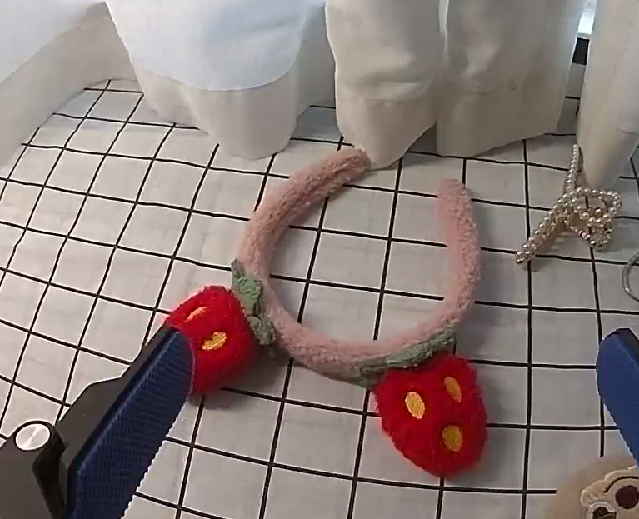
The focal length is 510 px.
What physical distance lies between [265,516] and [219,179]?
23.3 cm

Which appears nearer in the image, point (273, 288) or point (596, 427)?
point (596, 427)

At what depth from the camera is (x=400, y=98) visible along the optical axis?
0.309 m

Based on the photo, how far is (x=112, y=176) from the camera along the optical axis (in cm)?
38.0

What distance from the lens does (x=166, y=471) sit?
27.4 cm

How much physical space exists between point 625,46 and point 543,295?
0.165 meters

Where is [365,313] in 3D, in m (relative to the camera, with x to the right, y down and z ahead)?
(0.028, 0.033, 0.313)

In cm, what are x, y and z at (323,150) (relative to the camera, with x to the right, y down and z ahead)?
(0.3, -8.2, 37.9)

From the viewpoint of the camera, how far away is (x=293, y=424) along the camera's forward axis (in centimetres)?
28.4

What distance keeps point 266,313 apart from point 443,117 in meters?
0.180

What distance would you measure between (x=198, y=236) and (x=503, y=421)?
23.0 centimetres

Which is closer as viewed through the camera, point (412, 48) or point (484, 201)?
point (412, 48)

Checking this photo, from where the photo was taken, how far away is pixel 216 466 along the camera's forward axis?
27.5 centimetres

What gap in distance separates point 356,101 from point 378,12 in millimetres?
72

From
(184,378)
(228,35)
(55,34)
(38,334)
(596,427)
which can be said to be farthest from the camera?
(55,34)

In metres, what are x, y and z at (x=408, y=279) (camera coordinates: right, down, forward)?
(0.056, 0.013, 0.322)

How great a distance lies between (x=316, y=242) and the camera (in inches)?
13.42

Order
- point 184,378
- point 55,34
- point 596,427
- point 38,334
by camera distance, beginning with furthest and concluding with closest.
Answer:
1. point 55,34
2. point 38,334
3. point 596,427
4. point 184,378

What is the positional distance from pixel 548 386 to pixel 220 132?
0.283 m

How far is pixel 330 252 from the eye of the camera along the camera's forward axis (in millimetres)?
337

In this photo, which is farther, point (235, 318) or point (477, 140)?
point (477, 140)

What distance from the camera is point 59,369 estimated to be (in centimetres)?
30.7

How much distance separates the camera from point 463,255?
0.298 m
